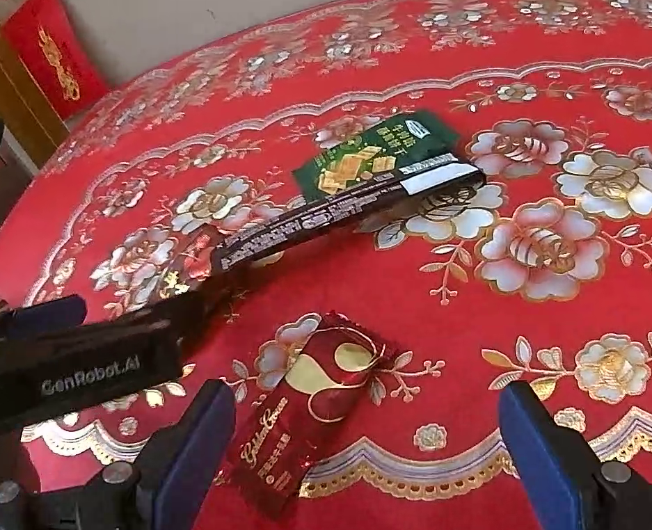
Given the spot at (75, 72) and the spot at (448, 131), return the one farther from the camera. The spot at (75, 72).
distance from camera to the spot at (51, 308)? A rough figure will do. 0.20 meters.
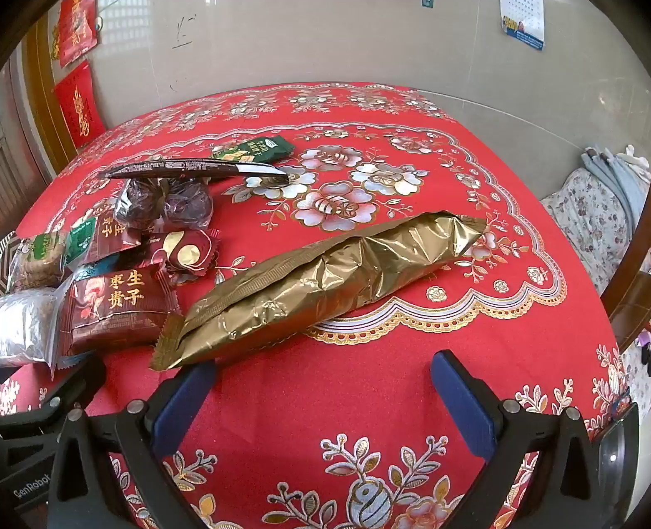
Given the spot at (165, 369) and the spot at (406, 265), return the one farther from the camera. The spot at (406, 265).
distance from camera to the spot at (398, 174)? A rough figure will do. 0.21 meters.
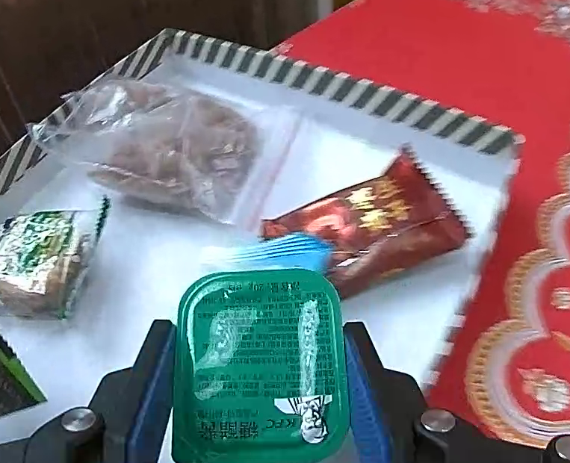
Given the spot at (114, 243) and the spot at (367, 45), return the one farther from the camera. The spot at (367, 45).
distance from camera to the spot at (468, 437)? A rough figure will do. 0.07 meters.
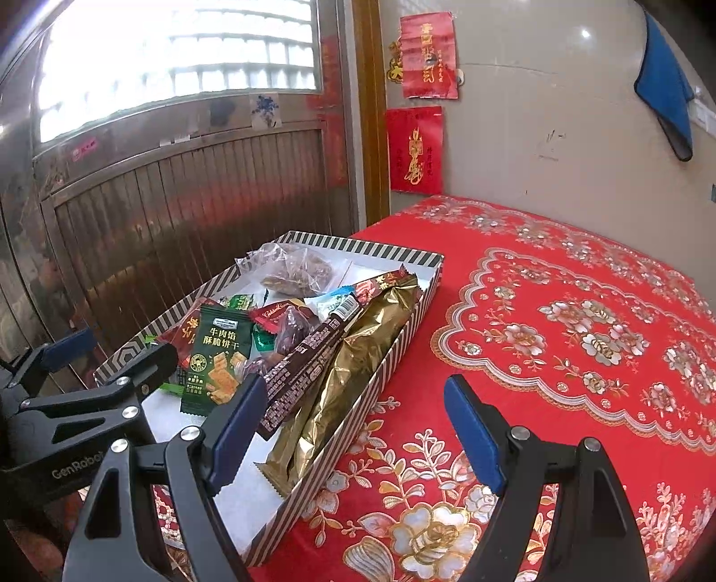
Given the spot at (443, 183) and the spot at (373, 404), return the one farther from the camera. The spot at (443, 183).
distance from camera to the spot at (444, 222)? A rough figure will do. 0.50 meters.
